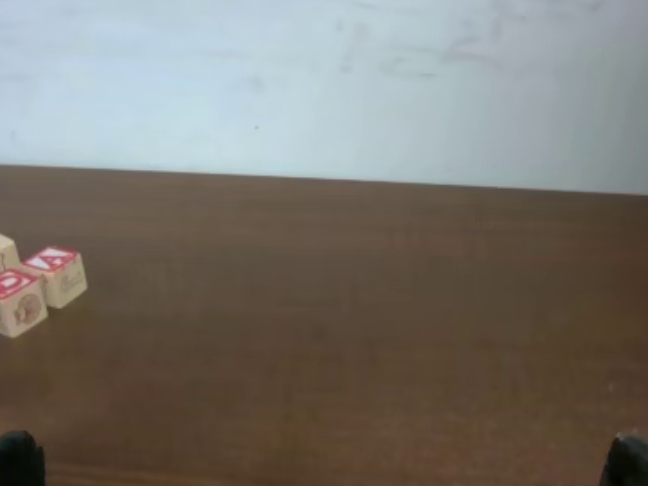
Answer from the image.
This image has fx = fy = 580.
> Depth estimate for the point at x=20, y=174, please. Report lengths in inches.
24.5 inches
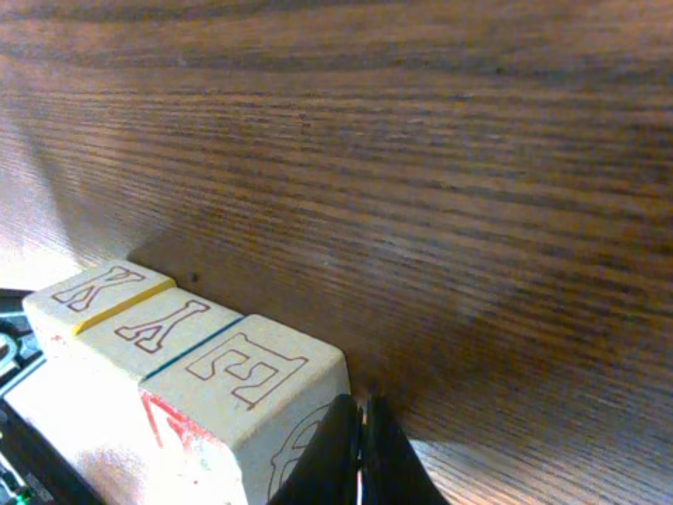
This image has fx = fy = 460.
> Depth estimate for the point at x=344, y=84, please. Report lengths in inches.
3.0 inches
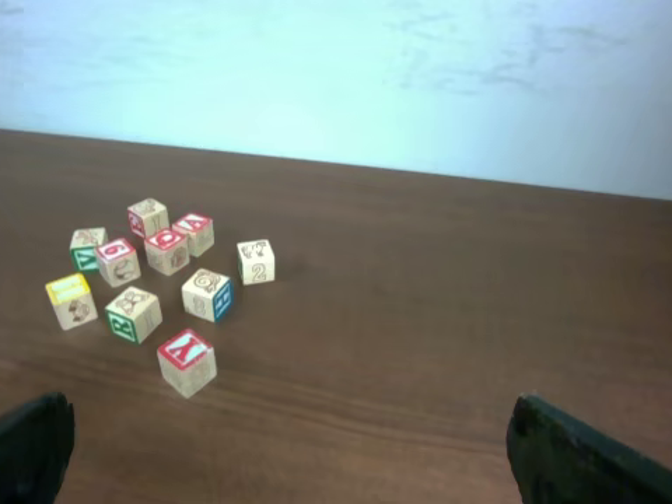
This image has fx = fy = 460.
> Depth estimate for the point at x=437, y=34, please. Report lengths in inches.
22.2 inches
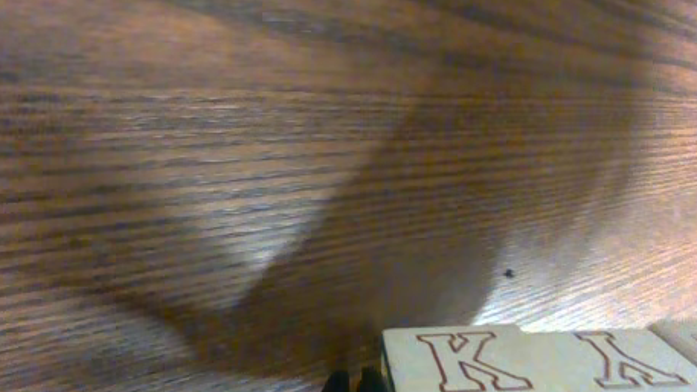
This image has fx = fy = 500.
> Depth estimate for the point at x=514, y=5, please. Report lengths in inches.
4.7 inches
